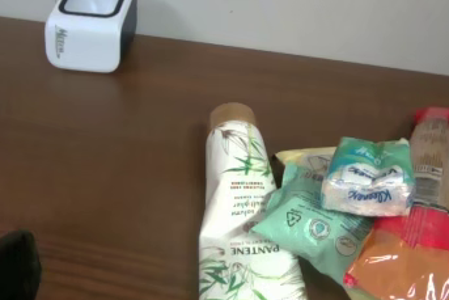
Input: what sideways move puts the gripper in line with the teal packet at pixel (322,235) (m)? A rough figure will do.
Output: 0.05 metres to the right or so.
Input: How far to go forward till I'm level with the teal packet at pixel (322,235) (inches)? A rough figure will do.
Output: Approximately 5 inches.
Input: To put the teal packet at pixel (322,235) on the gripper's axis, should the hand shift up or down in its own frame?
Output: Move the gripper down.
